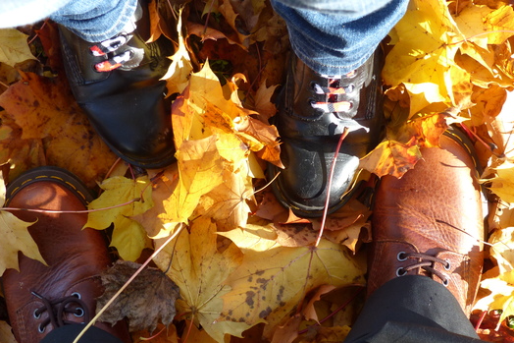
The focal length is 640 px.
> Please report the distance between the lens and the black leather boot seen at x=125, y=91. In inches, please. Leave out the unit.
25.0
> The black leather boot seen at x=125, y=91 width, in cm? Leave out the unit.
10.0
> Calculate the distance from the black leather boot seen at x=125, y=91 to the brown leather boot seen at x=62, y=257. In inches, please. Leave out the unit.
7.3
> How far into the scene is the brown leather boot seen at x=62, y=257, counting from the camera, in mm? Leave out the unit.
662
